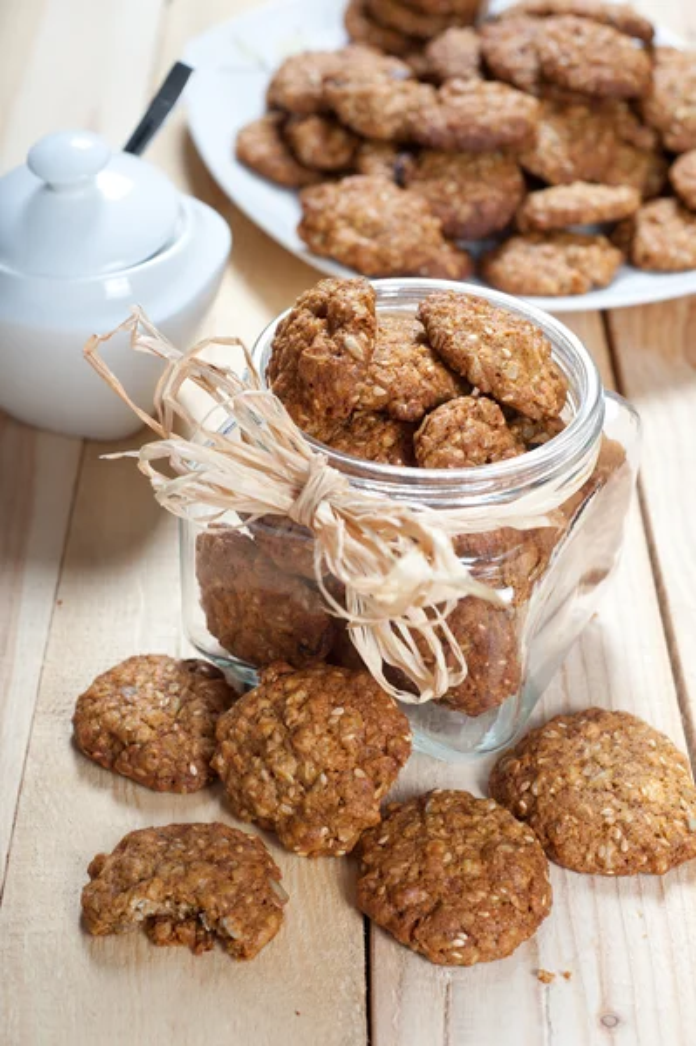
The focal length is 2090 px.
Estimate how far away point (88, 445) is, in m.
0.786
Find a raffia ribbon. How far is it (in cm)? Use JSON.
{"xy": [321, 501], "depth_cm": 58.5}
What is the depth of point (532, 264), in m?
0.834
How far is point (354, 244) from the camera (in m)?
0.823
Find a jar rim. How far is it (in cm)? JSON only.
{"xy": [492, 473], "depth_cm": 59.0}
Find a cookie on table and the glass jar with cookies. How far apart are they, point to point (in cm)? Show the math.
Cookie on table: at (187, 889), depth ≈ 59.1 cm
Glass jar with cookies: at (440, 457), depth ≈ 59.0 cm
Gap in the image plane ≈ 14.2 cm
Depth gap = 59.1 - 59.0 = 0.1 cm
Straight-line distance = √(gap in the image plane² + depth gap²) = √(14.2² + 0.1²) = 14.2 cm
